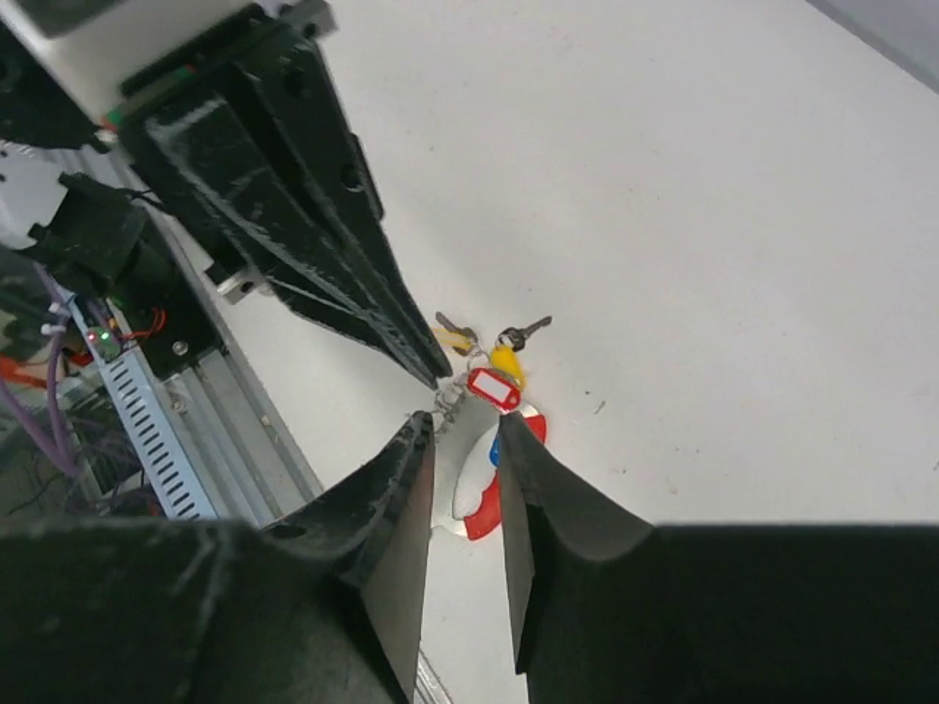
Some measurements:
1. Where along the depth axis is the red-tagged key at (484, 382), counting from the camera (centimeters)? Format: JSON
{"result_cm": 50}
2. Question for the scene: gripper goes 10 centimetres ahead in its facing direction — is the yellow-tagged key at (503, 358) still beyond it? Format: JSON
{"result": true}
3. Need to know: does aligning with the yellow-tagged key at (503, 358) require a leftward move of the jaws? Format: JSON
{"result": false}
4. I'm aiming for the red-tagged key at (484, 382): left or right from here? Format: JSON
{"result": "right"}
